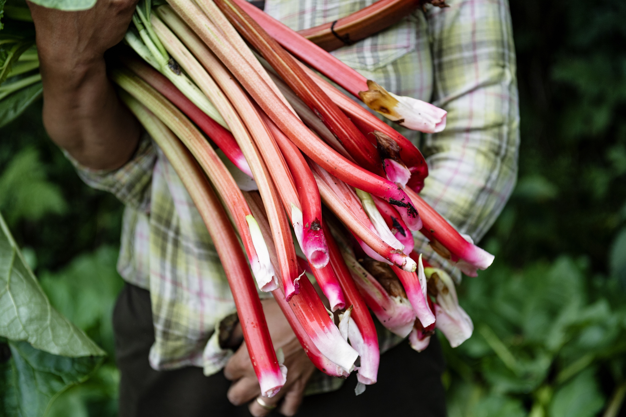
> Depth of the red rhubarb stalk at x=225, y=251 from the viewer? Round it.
The camera is 73 cm from the red rhubarb stalk at x=225, y=251.
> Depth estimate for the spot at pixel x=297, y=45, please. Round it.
76 cm, roughly.
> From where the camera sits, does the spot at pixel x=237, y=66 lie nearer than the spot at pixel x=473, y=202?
Yes.
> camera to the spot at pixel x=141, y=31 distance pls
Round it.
I'd say 70 cm.
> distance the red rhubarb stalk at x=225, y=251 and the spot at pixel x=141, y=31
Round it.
roughly 26 cm
